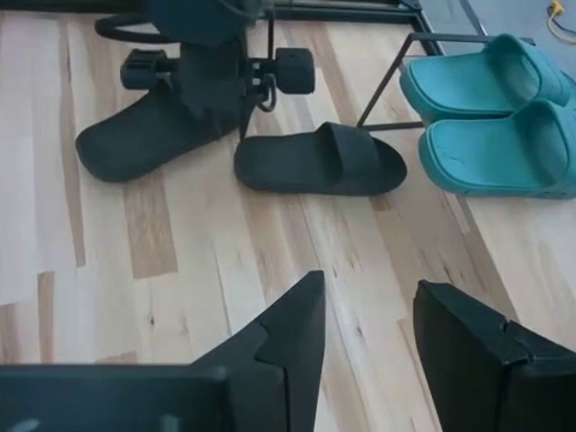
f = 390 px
which is nearer, the teal slide seen at (532, 154) or the black slide seen at (333, 161) -> teal slide
Let's figure out how wide the black slide seen at (333, 161) is. [inches] Number only. -> 3.8
What's the real length of the black slide seen at (333, 161), longest dimension (inches)? Number only. -> 9.5
How far is it from the teal slide seen at (532, 154) over to the black slide seen at (333, 161) (inches)? Number only. -> 9.5
